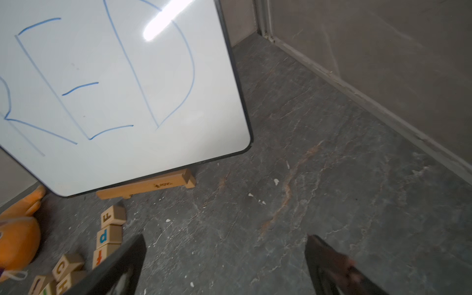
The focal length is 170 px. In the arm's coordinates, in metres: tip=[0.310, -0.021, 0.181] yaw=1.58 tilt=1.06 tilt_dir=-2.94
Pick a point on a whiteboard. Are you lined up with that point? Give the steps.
Whiteboard: at (120, 107)
Spot straight below the gripper: (267, 252)
Gap right in the image ≈ -0.169 m
Gap up in the image ≈ 0.163 m
Image right, in the arm's axes = (cos(yaw), sin(yaw)) = (cos(1.58), sin(1.58)) = (-0.009, 1.000)
Image up, in the arm's axes = (-sin(yaw), cos(yaw)) = (-1.000, -0.009)
Move = gap right × image right + gap up × image up = -0.169 × (-0.009, 1.000) + 0.163 × (-1.000, -0.009) = (-0.161, -0.170) m
Target = tip + move = (0.310, -0.021) + (-0.161, -0.170) = (0.149, -0.191) m
Length of the move = √((-0.161)² + (-0.170)²) = 0.234 m
Lined up (within 0.02 m)? 0.234 ≥ 0.02, so no
